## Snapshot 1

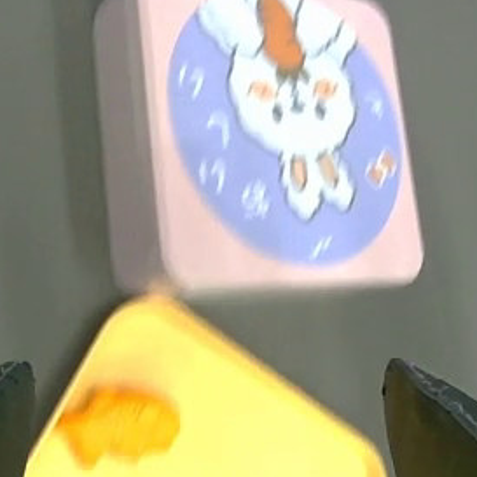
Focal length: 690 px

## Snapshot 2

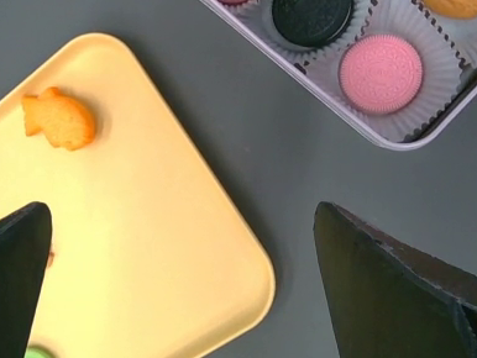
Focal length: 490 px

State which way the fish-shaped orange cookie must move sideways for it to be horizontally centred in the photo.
right
